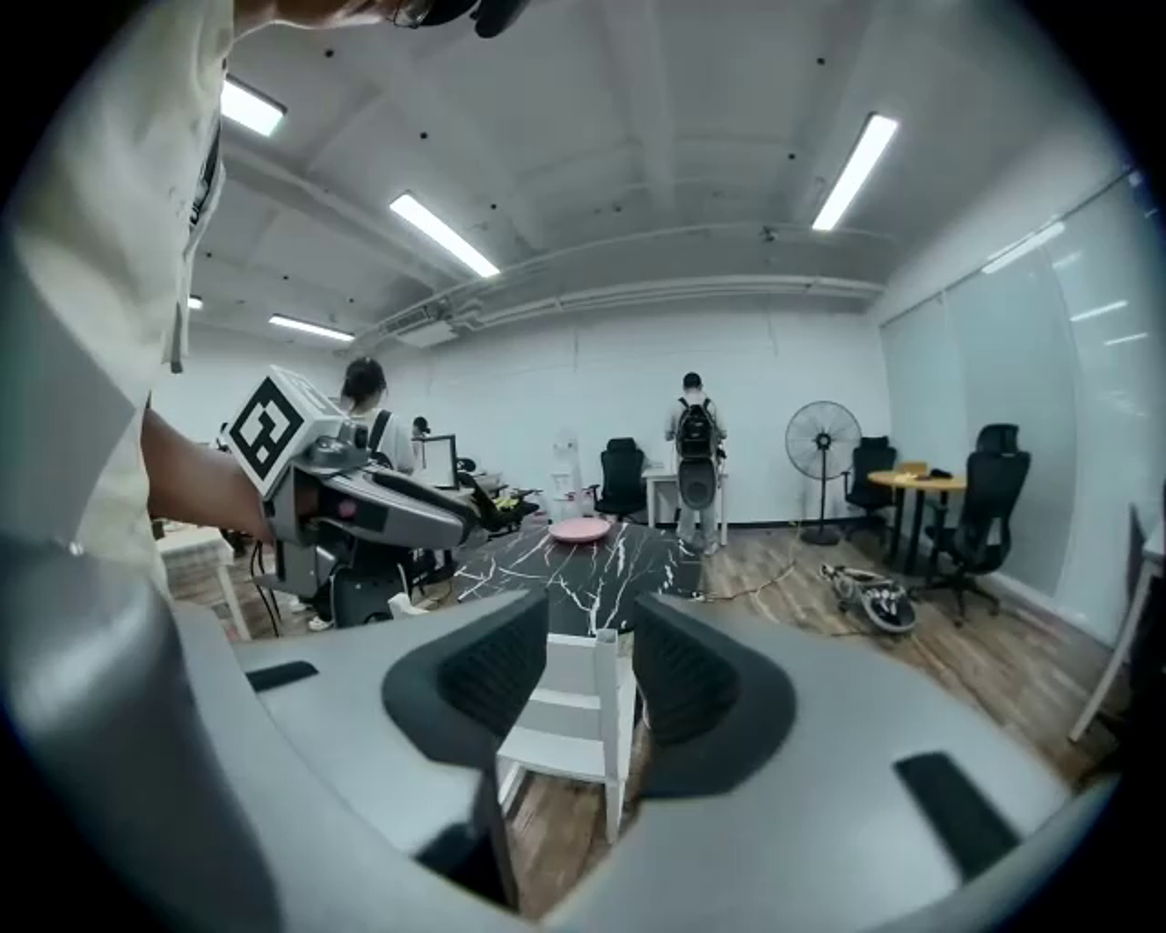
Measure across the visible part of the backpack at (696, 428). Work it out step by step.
Actual span ~ 42.3 cm
Endpoints: (696, 405), (696, 458)
Span in the image = 458 - 405 = 53 px
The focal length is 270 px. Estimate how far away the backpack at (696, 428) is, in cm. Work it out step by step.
Distance from the camera = focal length * actual span / span in the image = 270 * 42.3 / 53 = 215.5 cm
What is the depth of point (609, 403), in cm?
323.2
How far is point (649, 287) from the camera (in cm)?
248.8
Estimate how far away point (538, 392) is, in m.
3.48
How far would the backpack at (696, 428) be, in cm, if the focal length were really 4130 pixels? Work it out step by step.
Distance from the camera = focal length * actual span / span in the image = 4130 * 42.3 / 53 = 3296.2 cm
